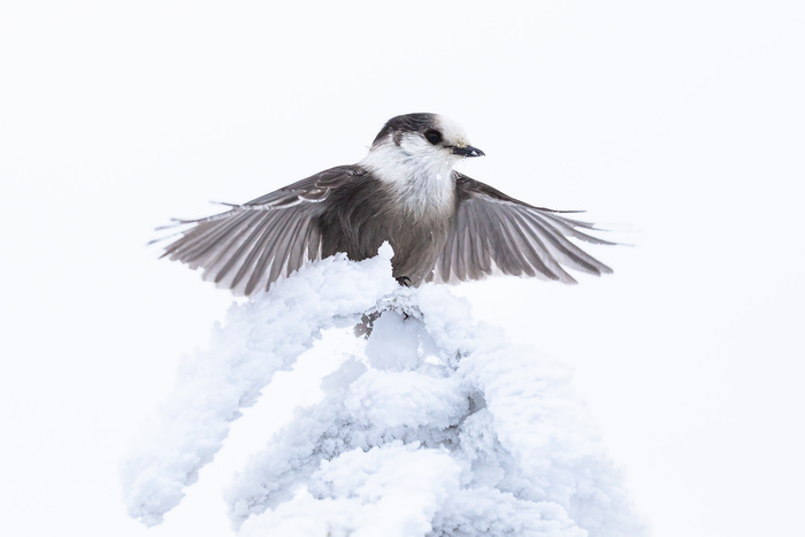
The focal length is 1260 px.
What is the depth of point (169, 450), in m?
0.785
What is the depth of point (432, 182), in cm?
114.6
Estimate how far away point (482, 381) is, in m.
0.828
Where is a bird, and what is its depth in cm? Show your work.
Pixel: (389, 213)
Endpoints: (175, 223), (596, 227)
Size in the image = √((596 - 175)² + (227 - 223)²) = 421 px
True size ≈ 37.0 cm
Depth = focal length · true size / size in the image = 1260 · 37.0 / 421 = 110.7 cm
